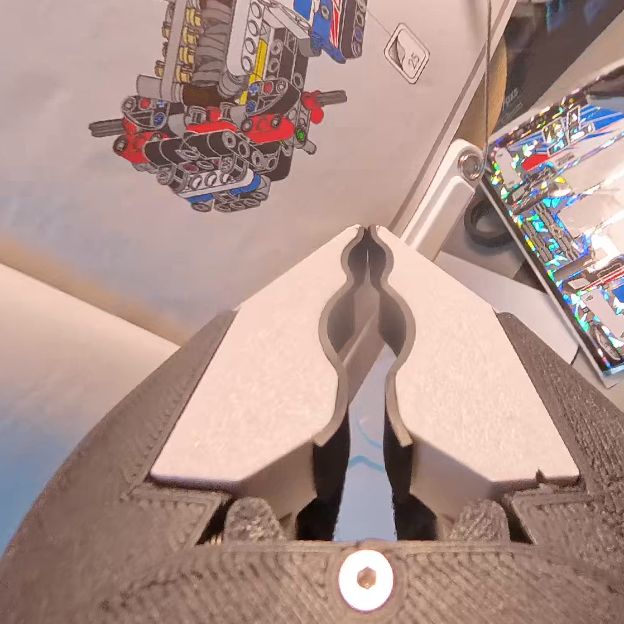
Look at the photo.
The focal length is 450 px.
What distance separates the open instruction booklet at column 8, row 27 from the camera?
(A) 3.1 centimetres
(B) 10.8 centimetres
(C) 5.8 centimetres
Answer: (B)
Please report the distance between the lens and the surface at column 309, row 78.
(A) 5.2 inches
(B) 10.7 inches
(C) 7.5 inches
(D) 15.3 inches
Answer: (A)
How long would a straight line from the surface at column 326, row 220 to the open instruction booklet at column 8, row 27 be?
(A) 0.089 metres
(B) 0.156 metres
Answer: (A)
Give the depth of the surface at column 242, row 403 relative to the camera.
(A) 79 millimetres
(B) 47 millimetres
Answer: (A)
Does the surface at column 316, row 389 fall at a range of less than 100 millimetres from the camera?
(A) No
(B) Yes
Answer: (B)
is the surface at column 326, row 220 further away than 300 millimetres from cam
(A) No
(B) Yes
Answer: (A)
